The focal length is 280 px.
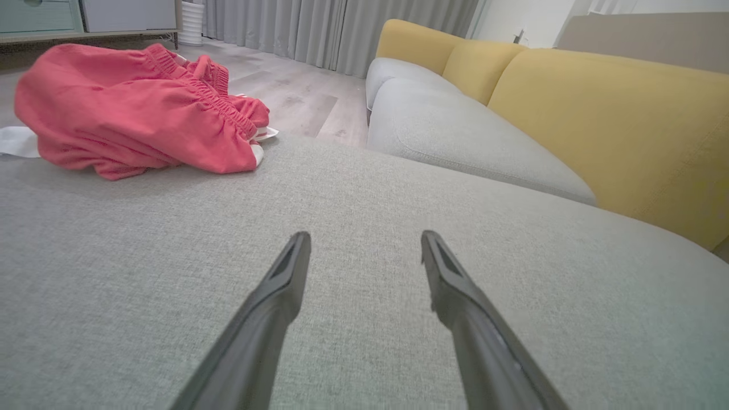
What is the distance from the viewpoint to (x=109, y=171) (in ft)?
0.743

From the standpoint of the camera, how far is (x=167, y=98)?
0.232 m

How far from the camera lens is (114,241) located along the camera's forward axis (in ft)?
0.593

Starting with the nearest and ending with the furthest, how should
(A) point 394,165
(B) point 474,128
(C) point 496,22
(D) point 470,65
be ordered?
1. (A) point 394,165
2. (B) point 474,128
3. (D) point 470,65
4. (C) point 496,22

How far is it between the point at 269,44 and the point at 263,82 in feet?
5.197

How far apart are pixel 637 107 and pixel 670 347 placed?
0.763 metres

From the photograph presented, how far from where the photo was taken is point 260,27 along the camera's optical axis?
3174mm

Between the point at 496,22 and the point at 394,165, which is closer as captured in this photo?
the point at 394,165

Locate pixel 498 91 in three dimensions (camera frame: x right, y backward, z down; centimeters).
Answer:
(71.8, -148.1, -68.0)

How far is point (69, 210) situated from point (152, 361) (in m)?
0.148

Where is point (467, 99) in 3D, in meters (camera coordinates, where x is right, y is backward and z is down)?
(0.484, -1.298, -0.553)

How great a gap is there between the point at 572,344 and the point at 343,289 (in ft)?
0.564

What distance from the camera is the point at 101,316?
144mm

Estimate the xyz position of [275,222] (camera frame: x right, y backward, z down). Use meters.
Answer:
(-0.073, -0.228, 0.004)

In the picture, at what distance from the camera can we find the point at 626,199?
0.674 meters

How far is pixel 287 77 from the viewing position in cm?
245.5

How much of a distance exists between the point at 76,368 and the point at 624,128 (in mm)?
1059

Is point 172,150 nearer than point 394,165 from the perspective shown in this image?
Yes

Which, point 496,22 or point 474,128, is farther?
point 496,22

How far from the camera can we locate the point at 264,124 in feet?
1.104

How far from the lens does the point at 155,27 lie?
2028mm

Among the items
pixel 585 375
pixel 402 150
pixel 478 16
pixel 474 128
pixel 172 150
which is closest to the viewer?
pixel 585 375

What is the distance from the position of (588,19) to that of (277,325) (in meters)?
2.001
